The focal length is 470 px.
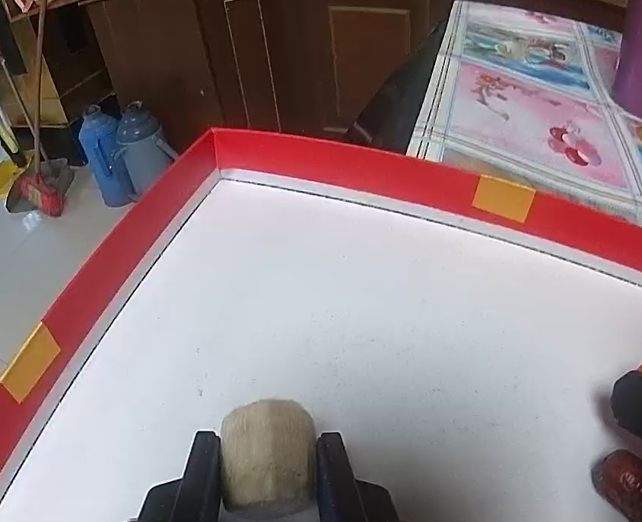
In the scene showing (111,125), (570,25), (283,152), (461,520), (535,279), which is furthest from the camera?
(111,125)

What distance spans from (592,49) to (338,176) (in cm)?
41.1

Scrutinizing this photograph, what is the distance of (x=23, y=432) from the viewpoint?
0.408 feet

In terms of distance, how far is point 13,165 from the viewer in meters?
1.828

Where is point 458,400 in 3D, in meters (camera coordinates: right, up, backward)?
(0.046, -0.044, -0.145)

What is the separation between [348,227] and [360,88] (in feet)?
4.227

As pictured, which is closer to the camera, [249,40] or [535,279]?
[535,279]

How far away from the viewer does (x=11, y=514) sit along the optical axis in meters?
0.110

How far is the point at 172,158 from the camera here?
1.467 metres

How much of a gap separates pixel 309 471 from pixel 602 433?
0.105m

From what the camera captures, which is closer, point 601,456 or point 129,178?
point 601,456

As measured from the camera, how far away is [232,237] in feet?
0.654

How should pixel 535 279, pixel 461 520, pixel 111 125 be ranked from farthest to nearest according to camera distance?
pixel 111 125
pixel 535 279
pixel 461 520

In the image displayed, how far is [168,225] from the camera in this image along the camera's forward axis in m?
0.195

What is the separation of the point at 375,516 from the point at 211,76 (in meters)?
1.421

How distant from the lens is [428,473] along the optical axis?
12.7 centimetres

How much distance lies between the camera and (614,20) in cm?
92.2

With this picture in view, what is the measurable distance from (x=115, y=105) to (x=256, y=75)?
20.99 inches

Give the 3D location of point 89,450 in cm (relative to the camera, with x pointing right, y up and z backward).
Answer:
(-7.4, -6.0, -12.9)

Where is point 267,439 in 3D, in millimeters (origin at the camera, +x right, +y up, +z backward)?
(-13, -43, -108)

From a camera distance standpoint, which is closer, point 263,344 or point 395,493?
point 395,493

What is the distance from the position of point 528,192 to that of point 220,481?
16.2 centimetres

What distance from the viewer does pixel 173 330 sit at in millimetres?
164
